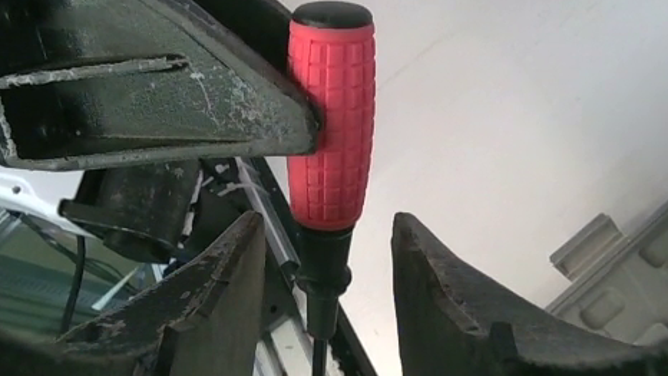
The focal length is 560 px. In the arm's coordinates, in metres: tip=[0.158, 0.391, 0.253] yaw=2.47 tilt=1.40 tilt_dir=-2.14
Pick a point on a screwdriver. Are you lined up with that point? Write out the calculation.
Screwdriver: pixel (331, 33)
Spot straight below the gripper: (327, 222)
Gap right in the picture ≈ 0.024 m
Gap up in the picture ≈ 0.026 m
Picture right, in the arm's axes = (cos(yaw), sin(yaw)) = (cos(2.47), sin(2.47)) = (-0.783, 0.622)
Picture up, in the arm's axes = (-sin(yaw), cos(yaw)) = (-0.622, -0.783)
Move = gap right × picture right + gap up × picture up = 0.024 × (-0.783, 0.622) + 0.026 × (-0.622, -0.783) = (-0.035, -0.005) m
Target = tip + move = (0.158, 0.391) + (-0.035, -0.005) = (0.123, 0.386) m
Distance to move = √((-0.035)² + (-0.005)²) = 0.035 m
Lined up (within 0.02 m)? 0.035 ≥ 0.02, so no
